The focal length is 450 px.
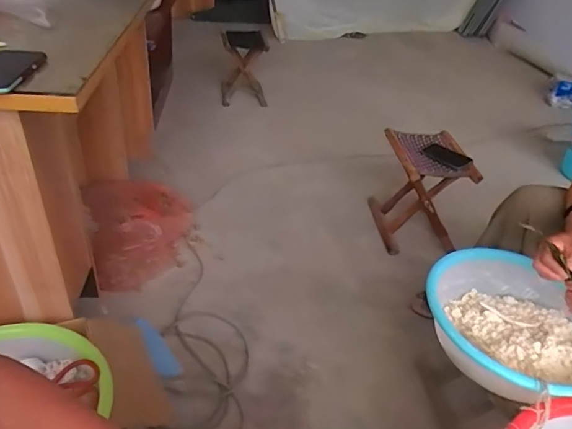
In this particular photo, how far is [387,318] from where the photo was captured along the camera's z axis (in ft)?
4.720

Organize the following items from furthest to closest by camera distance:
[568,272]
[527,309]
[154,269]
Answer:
[154,269]
[527,309]
[568,272]

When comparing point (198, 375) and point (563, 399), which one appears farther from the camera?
point (198, 375)

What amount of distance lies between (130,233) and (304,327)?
0.680 metres

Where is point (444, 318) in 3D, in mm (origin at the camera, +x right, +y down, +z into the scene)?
(323, 214, 935)

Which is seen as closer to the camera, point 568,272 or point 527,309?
point 568,272

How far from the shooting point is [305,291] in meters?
1.504

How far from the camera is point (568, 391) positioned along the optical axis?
0.781 metres

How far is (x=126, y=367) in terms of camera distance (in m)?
1.043

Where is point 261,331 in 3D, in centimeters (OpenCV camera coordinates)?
(-7.5, 36.1, 140.0)

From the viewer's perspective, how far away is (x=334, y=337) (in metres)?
1.373

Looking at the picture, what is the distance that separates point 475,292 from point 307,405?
504mm

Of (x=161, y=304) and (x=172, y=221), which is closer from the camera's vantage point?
(x=161, y=304)

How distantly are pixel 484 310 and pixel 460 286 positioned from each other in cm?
7.7

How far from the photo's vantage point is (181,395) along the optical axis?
3.783ft

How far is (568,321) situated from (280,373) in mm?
689

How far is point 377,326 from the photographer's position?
55.37 inches

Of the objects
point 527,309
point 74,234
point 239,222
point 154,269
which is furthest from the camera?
point 239,222

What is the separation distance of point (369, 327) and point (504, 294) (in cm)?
42.2

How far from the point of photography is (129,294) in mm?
1490

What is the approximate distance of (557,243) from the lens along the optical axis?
0.885m

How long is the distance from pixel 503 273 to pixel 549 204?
0.197 meters

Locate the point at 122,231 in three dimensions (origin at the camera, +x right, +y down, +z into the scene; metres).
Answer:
(-0.563, 0.059, 1.551)
